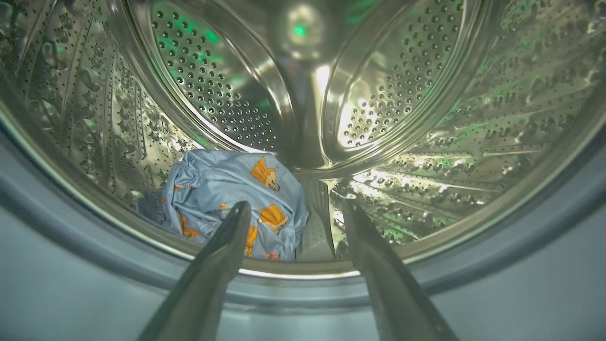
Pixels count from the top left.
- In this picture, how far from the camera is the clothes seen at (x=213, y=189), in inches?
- 9.7 in
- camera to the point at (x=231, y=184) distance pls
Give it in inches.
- 9.8 in
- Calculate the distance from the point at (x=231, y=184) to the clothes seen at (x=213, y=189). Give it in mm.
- 20 mm
